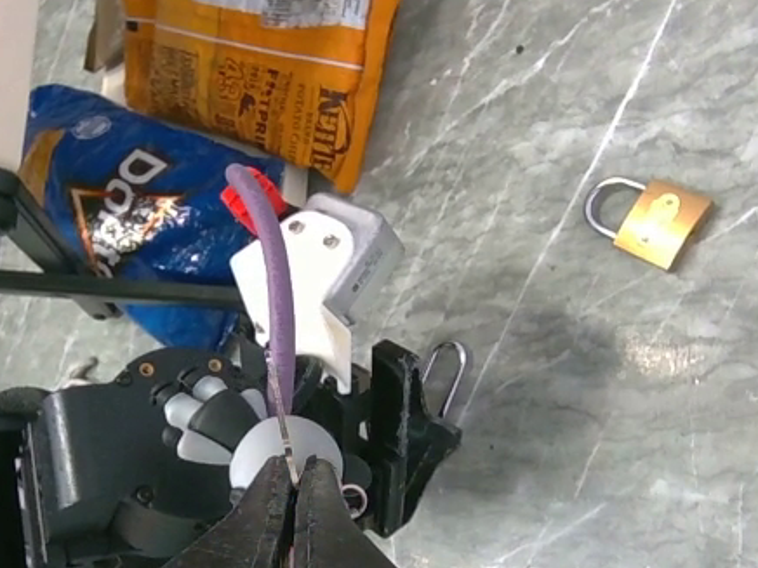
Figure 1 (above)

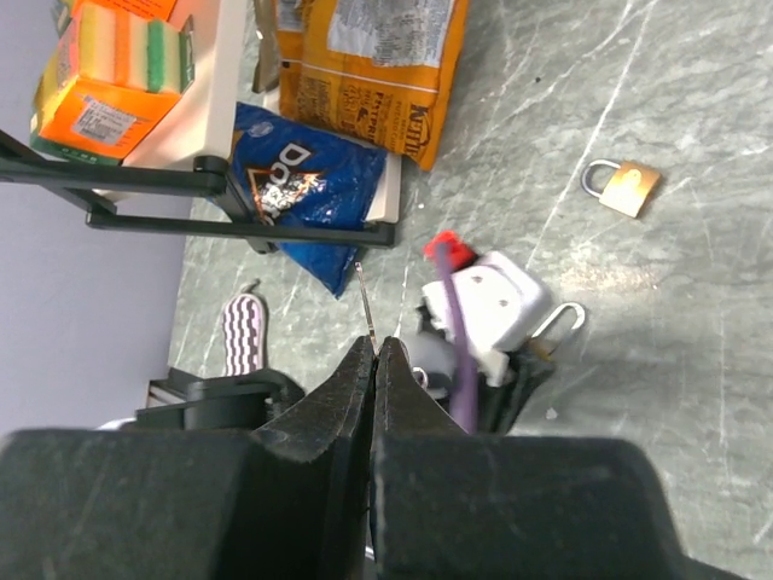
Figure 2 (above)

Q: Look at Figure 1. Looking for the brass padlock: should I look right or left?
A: right
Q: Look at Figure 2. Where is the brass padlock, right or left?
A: right
